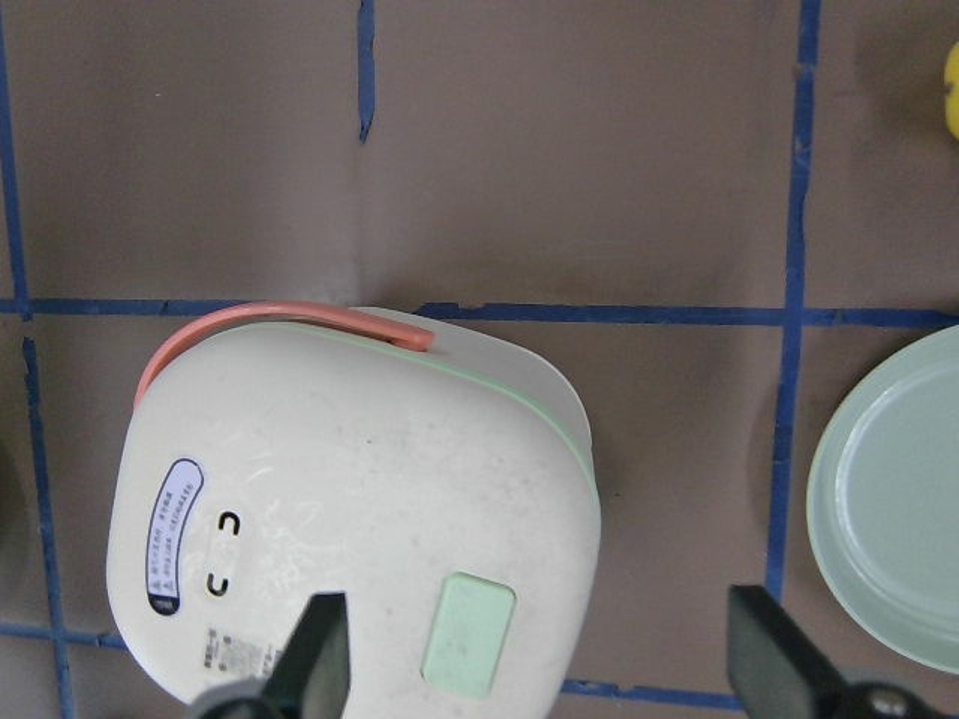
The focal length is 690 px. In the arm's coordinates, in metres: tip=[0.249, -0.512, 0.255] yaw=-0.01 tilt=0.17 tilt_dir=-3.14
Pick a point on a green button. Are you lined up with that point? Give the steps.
Green button: pixel (471, 622)
Spot straight below the gripper: (557, 505)
Gap right in the picture ≈ -0.030 m
Gap up in the picture ≈ -0.041 m
Picture right, in the arm's axes = (cos(yaw), sin(yaw)) = (cos(-0.01), sin(-0.01)) = (1.000, -0.010)
Picture up, in the arm's axes = (-sin(yaw), cos(yaw)) = (0.010, 1.000)
Move = gap right · picture right + gap up · picture up = -0.030 · (1.000, -0.010) + (-0.041) · (0.010, 1.000) = (-0.030, -0.041) m
Goal = tip + move = (0.249, -0.512) + (-0.030, -0.041) = (0.219, -0.553) m
Distance to move = √((-0.030)² + (-0.041)²) = 0.051 m
Lined up (within 0.02 m)? 0.051 ≥ 0.02, so no
